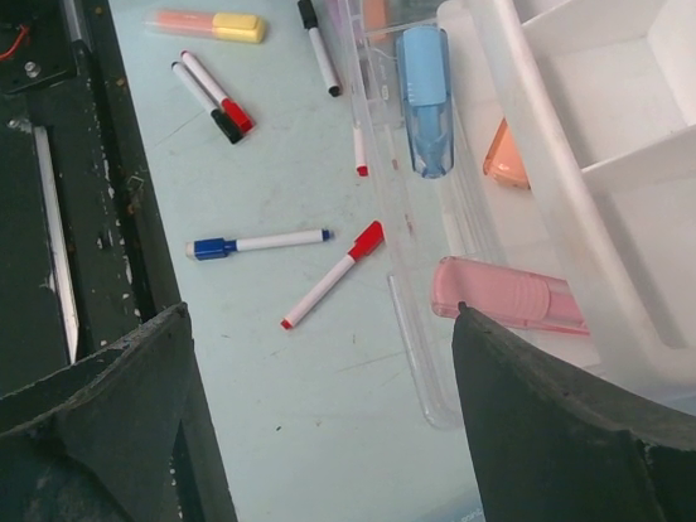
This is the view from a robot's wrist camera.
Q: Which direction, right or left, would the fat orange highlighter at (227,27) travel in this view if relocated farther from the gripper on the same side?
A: Left.
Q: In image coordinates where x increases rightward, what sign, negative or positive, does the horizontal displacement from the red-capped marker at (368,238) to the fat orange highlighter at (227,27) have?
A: Negative.
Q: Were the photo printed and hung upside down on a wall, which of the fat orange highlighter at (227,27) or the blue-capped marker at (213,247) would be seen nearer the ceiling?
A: The blue-capped marker.
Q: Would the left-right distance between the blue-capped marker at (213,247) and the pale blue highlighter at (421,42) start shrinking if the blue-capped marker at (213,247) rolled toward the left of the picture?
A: No.
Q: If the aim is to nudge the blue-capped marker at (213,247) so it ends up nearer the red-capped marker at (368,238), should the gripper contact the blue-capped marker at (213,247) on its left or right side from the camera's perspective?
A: Left.
